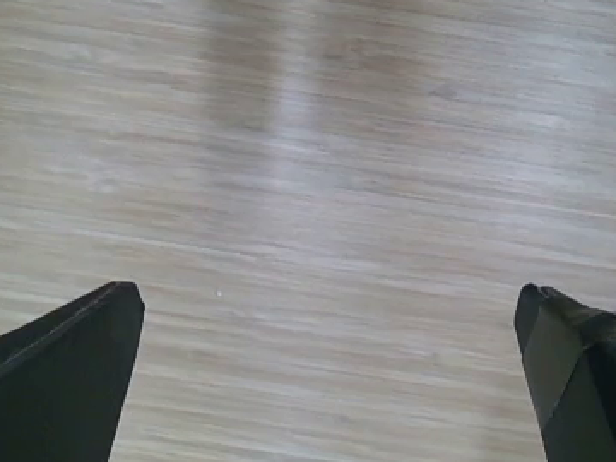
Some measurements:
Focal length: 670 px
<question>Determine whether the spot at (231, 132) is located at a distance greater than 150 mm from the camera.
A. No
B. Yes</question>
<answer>B.</answer>
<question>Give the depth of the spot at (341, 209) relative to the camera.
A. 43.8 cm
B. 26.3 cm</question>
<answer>B.</answer>
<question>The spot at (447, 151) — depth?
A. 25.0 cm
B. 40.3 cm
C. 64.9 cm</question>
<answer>A.</answer>
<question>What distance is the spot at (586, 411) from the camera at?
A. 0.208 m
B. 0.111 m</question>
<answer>B.</answer>
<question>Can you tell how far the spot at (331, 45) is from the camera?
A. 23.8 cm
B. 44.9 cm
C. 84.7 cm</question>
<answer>A.</answer>
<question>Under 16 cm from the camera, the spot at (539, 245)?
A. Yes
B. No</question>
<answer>B.</answer>
